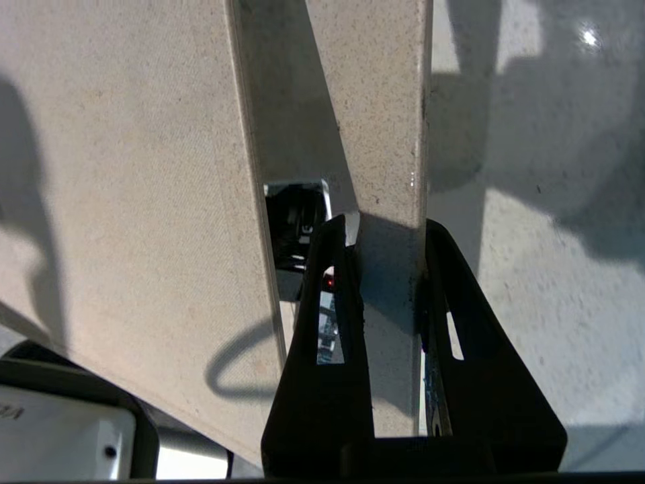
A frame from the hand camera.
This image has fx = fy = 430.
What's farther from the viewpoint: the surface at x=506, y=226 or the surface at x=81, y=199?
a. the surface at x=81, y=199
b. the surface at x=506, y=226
b
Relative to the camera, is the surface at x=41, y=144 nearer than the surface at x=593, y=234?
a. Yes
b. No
a
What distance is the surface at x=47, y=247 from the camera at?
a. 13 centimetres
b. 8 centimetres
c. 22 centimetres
c
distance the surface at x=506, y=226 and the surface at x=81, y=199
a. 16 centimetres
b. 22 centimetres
b
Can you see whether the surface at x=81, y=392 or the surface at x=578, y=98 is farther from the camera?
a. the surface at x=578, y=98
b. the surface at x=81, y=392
b
